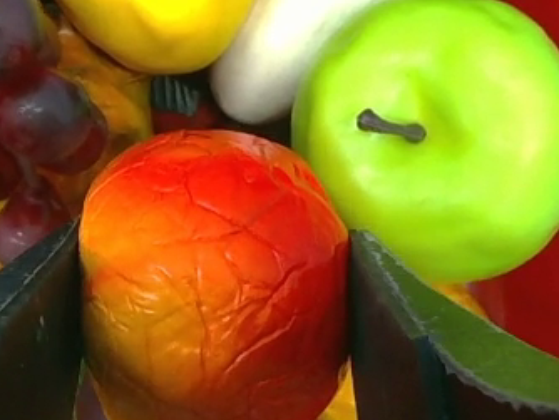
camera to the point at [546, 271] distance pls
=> 21.1 centimetres
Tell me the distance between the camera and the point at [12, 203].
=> 15.5 centimetres
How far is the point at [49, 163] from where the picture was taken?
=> 14.9 centimetres
